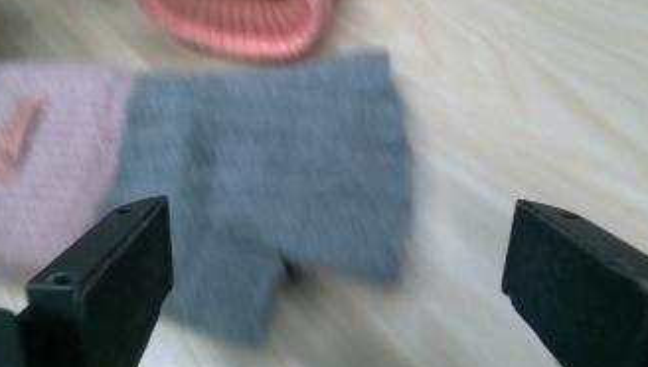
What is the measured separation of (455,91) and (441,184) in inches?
1.73

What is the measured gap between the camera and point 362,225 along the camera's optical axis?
0.15m

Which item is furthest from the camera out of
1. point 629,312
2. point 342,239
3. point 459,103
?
point 459,103

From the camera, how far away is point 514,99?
0.572 ft

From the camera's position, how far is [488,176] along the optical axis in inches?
6.27

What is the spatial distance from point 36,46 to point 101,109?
4.48 inches

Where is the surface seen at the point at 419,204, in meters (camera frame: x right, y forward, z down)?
(0.034, 0.156, 0.007)

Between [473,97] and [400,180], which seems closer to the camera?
[400,180]

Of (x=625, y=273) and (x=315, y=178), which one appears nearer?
(x=625, y=273)

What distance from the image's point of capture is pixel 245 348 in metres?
0.14

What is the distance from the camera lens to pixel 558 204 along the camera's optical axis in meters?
0.15

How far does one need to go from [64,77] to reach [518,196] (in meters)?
0.17

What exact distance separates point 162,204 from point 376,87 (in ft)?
0.35

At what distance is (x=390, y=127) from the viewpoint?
0.16 m

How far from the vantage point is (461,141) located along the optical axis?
0.17 m

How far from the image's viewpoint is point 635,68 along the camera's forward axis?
17.7 cm

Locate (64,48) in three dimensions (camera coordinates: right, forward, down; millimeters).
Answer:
(-135, 214, -71)

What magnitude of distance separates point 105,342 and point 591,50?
0.20m

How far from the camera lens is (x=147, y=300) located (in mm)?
77

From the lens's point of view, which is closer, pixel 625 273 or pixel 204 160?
pixel 625 273

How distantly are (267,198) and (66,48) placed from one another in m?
0.15

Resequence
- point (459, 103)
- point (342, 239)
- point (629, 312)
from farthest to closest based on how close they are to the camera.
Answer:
1. point (459, 103)
2. point (342, 239)
3. point (629, 312)

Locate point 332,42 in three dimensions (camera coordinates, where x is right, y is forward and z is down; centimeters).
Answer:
(0.4, 19.8, -6.5)
